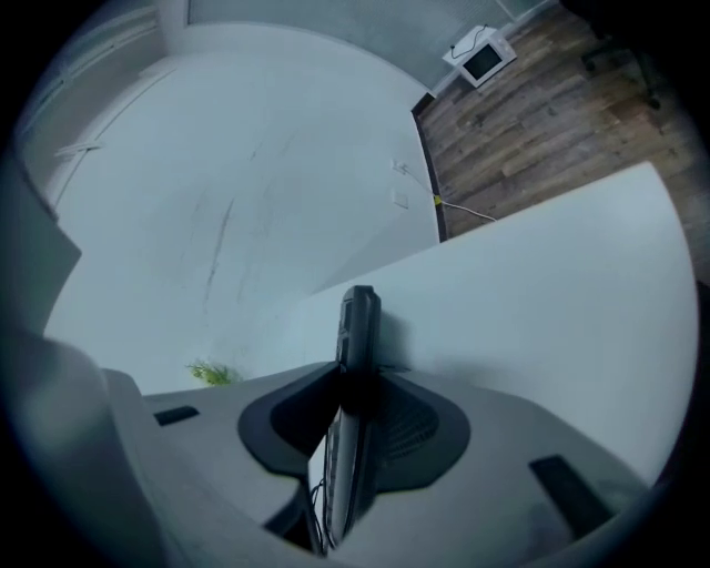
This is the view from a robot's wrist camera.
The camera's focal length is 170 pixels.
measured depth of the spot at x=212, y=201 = 43.2 cm
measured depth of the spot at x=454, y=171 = 93.1 cm
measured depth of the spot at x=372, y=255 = 68.9 cm
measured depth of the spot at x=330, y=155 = 68.2 cm
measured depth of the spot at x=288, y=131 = 60.2 cm
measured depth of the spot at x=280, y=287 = 50.2 cm
